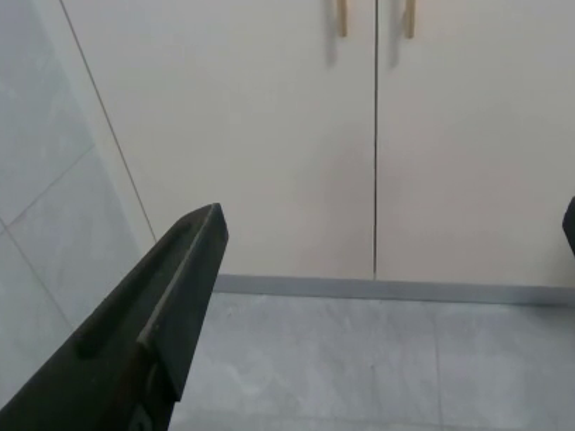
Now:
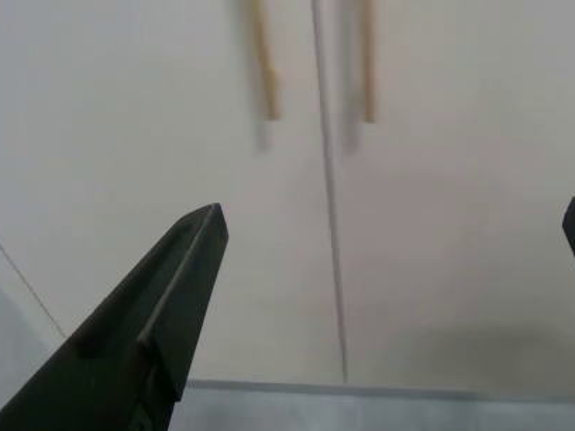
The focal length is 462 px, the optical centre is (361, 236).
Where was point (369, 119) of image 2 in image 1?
[412, 33]
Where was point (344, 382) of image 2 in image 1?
[374, 277]
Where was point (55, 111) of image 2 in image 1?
[188, 31]
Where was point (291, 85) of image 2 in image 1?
[355, 12]
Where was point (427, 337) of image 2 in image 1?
[440, 228]
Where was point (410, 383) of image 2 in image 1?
[425, 275]
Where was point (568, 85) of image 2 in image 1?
[542, 13]
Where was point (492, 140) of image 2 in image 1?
[491, 55]
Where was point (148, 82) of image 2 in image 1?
[258, 9]
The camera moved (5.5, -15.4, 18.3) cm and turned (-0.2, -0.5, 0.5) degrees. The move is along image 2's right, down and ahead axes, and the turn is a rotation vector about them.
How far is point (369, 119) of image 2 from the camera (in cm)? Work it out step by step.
In image 1: (412, 33)
Lens distortion: small
With the camera's turn undone = (412, 33) rotated by (0.2, 0.5, -0.5) degrees = (414, 30)
Disparity in y = 30 - 119 = -89 px
Pixels from centre = 30 - 236 = -206 px
Depth = (focal length * move down - pixels from centre * move ahead) / disparity = (462 * (-15.4) - (-206) * 18.3) / (-89) = (-7114.8 - (-3769.8)) / (-89) = -3345 / (-89) = 37.6 cm
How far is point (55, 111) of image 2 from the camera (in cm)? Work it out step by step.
In image 1: (188, 31)
Lens distortion: small
With the camera's turn undone = (188, 31) rotated by (0.2, 0.5, -0.5) degrees = (191, 31)
Disparity in x = 191 - 55 = 136 px
Pixels from centre = 191 - 361 = -170 px
Depth = (focal length * move right - pixels from centre * move ahead) / disparity = (462 * 5.5 - (-170) * 18.3) / 136 = (2541 - (-3111)) / 136 = 5652 / 136 = 41.6 cm
